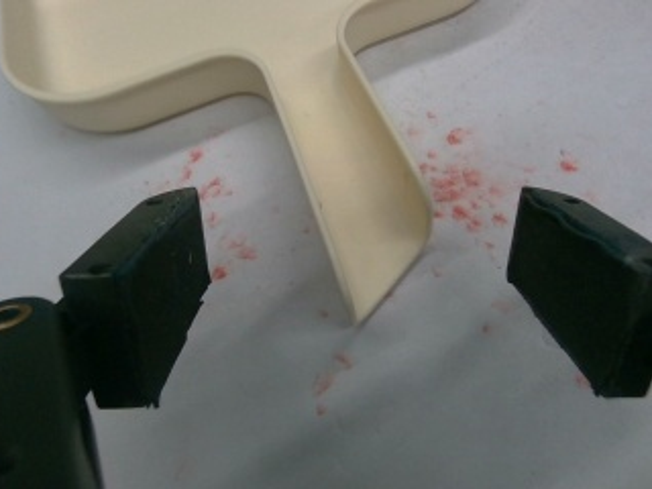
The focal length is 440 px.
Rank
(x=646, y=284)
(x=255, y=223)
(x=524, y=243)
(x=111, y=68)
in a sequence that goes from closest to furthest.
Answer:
(x=646, y=284) < (x=524, y=243) < (x=255, y=223) < (x=111, y=68)

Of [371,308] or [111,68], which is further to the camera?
[111,68]

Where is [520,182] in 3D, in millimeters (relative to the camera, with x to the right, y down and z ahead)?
(55, -17, 123)

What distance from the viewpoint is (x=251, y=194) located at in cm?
13.2

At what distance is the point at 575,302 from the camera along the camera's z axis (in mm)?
83

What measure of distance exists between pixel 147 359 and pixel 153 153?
0.083 metres

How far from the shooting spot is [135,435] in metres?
0.110

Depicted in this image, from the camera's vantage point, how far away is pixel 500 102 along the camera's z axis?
134mm

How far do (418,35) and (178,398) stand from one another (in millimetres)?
133

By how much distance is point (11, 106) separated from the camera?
0.158 meters

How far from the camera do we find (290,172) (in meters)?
0.133

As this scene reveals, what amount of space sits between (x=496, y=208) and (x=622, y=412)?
57 millimetres

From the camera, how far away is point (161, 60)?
0.513ft

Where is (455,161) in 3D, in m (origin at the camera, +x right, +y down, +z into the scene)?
(0.038, -0.024, 0.128)

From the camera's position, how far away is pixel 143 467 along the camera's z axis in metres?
0.107

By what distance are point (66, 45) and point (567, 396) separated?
0.197 meters

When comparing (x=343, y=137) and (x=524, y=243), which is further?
(x=343, y=137)

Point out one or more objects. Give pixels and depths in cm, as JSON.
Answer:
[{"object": "dustpan handle", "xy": [353, 214], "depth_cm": 12.5}]
